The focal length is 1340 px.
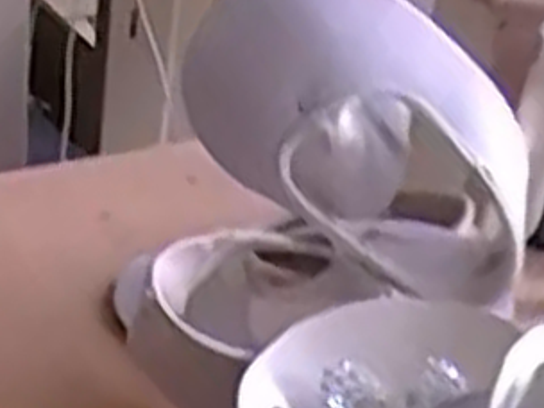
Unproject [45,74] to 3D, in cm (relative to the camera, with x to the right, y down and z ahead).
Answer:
(-32.5, -18.7, 190.9)

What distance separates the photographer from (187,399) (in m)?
0.554

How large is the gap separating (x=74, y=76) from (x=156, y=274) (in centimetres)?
144.2

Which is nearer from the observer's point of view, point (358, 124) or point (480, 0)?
point (358, 124)

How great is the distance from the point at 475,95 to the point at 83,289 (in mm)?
218

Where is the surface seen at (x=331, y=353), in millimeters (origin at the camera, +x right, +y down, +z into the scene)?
(24, 60, 535)

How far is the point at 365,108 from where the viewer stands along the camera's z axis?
23.28 inches

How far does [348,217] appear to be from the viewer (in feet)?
2.034

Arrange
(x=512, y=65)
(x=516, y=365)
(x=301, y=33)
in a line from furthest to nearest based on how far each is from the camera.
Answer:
1. (x=512, y=65)
2. (x=301, y=33)
3. (x=516, y=365)

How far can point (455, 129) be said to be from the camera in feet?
1.906

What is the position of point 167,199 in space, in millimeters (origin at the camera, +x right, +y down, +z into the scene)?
(-58, -3, 740)

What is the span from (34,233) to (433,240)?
20.4cm

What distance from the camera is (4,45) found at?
1.686m

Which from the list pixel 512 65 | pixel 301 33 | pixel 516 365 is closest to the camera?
pixel 516 365

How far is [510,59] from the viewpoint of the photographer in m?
0.678

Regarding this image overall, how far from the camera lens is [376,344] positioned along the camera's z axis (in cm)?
54.0

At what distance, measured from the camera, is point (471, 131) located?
582mm

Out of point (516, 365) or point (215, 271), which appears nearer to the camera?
point (516, 365)

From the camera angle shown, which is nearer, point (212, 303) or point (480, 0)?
point (212, 303)

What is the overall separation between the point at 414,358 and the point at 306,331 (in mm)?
44

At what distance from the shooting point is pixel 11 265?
2.173 feet

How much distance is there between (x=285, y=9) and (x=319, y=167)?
7.1 cm

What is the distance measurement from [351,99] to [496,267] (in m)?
0.106
